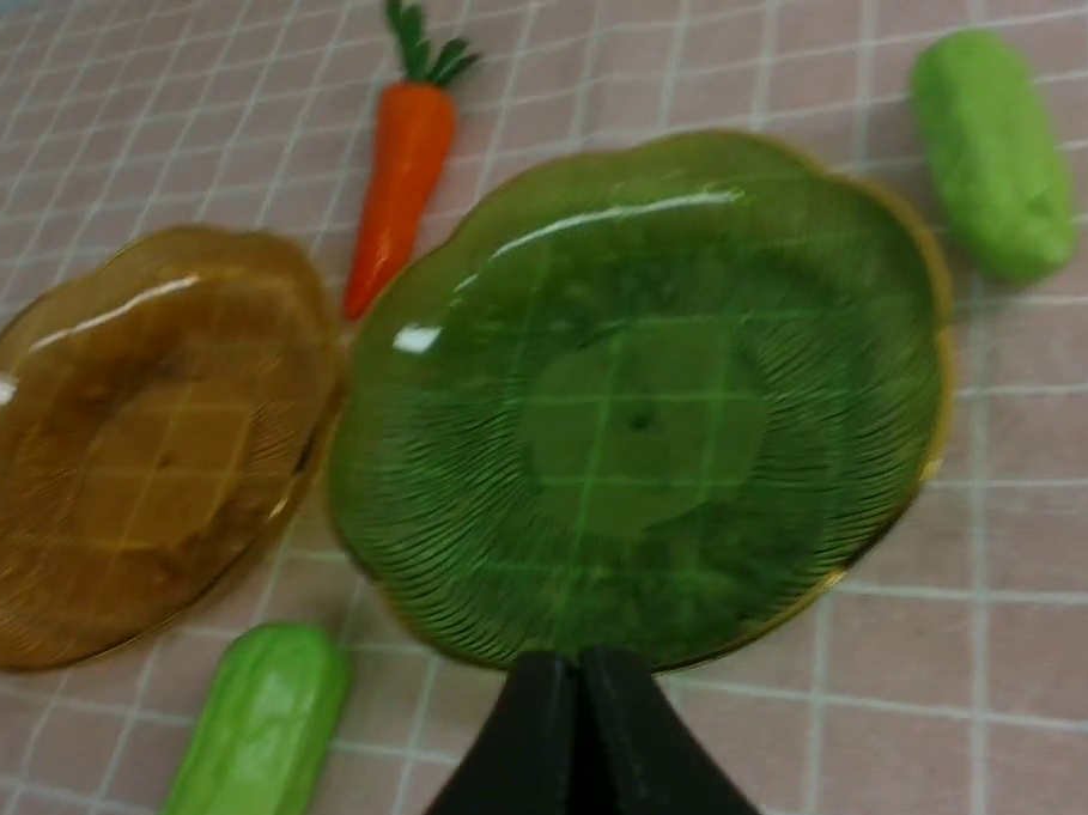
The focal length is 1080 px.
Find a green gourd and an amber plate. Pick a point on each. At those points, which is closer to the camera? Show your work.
Green gourd: at (998, 165), depth: about 33.4 cm
Amber plate: at (120, 456), depth: about 47.5 cm
Depths: 33.4 < 47.5
Closer: green gourd
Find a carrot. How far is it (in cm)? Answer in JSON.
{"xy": [413, 133], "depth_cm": 48.5}
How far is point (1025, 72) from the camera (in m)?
0.358
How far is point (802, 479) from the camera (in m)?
0.334
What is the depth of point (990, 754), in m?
0.095
